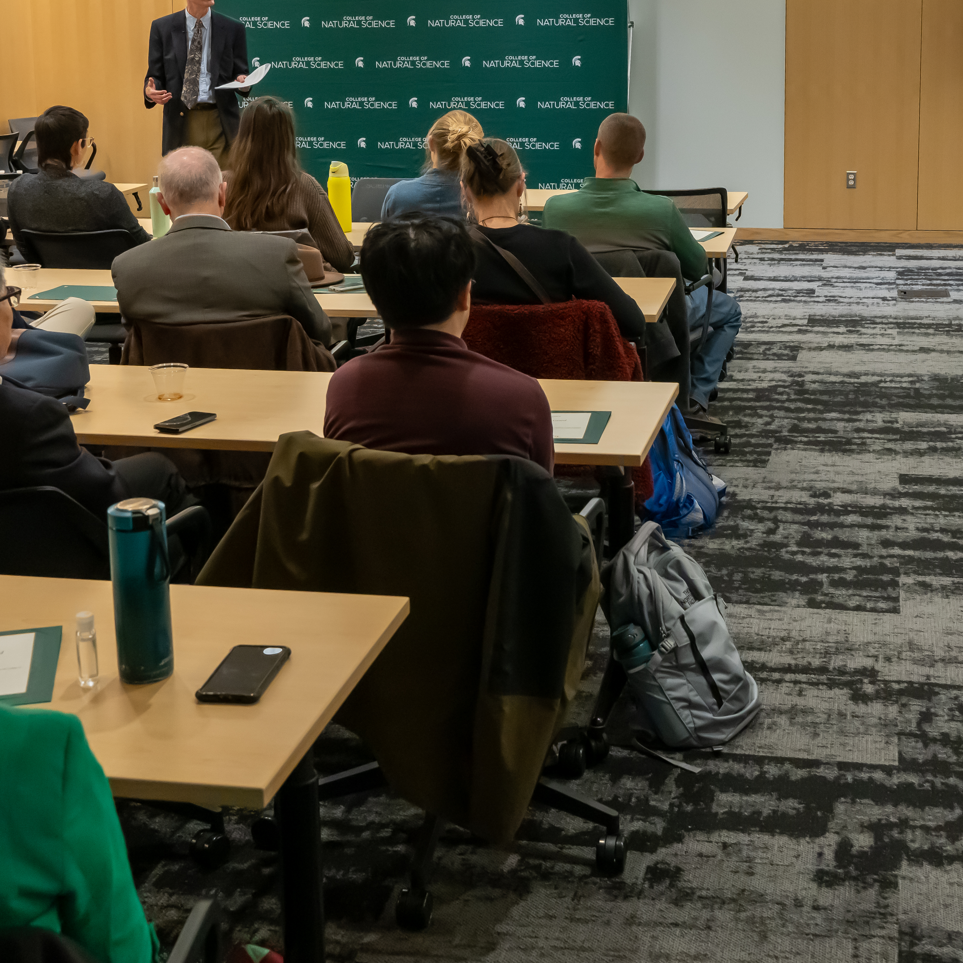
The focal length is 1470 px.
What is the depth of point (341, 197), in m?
5.496
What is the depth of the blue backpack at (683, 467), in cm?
437.5
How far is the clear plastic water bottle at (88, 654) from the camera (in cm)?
173.2
